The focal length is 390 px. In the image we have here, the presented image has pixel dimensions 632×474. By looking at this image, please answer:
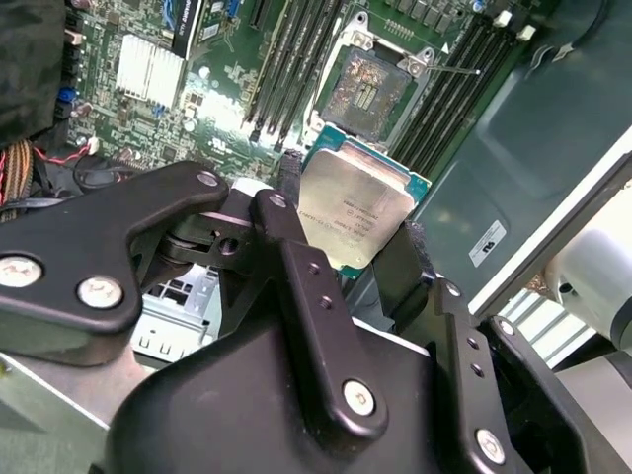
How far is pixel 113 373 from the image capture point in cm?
6.2

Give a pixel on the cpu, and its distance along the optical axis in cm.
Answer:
[356, 208], 14.3 cm

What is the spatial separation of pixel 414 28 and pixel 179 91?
184 millimetres

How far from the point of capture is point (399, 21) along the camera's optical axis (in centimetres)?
27.7

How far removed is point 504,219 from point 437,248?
68 millimetres

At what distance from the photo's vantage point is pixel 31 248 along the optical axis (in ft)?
0.199

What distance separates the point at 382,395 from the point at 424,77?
0.927 feet

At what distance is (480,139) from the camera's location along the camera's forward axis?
30.6 cm

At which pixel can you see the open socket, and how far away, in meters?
[366, 90], 0.303 meters

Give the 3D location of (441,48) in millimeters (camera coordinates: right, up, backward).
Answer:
(94, 137, -286)

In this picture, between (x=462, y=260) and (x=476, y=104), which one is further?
(x=476, y=104)

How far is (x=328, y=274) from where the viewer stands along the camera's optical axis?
8.8 cm

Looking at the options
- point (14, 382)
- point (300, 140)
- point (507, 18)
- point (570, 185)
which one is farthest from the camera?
point (300, 140)

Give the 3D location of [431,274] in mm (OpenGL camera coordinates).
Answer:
(38, -13, -128)

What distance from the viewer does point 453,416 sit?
7.0 centimetres

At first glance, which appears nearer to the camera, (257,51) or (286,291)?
(286,291)

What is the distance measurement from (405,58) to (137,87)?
0.206 m

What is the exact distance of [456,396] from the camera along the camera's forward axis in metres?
0.074

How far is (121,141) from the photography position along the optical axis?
0.334 m
